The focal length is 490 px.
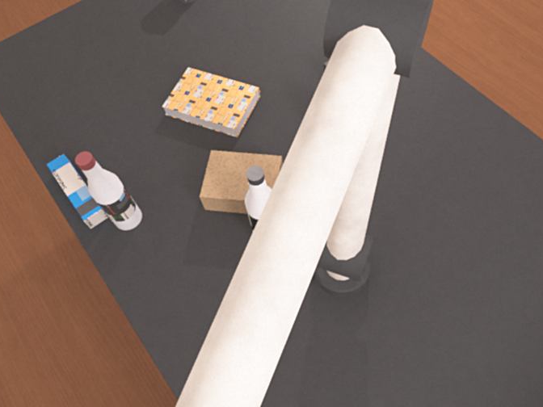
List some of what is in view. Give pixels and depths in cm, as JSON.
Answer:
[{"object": "box", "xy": [233, 178], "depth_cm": 104.0}, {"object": "bottle", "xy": [109, 193], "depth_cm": 94.7}, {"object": "book", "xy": [212, 102], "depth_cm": 118.2}]

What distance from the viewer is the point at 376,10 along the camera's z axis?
46.6 centimetres

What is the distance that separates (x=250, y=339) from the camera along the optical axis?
39.4 centimetres

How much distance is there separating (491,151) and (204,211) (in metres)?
0.651

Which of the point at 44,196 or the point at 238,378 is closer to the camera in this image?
the point at 238,378

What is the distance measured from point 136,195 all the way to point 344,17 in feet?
2.470

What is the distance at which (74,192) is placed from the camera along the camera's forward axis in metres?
1.083

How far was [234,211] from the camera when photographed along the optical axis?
1.065 m

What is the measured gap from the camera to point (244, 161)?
105.9 cm

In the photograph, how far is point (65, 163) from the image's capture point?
1.122 meters

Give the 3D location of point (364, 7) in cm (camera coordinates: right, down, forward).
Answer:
(8.9, -18.7, 46.9)

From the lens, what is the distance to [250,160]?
1.058 metres

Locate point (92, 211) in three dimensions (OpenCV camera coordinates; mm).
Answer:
(-378, 16, 1056)

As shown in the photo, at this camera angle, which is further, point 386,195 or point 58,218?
point 58,218

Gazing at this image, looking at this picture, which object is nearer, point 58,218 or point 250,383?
point 250,383

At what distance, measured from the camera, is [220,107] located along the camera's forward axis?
1.171 meters

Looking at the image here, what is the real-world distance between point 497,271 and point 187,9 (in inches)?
41.56

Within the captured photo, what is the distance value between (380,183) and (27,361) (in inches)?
54.23
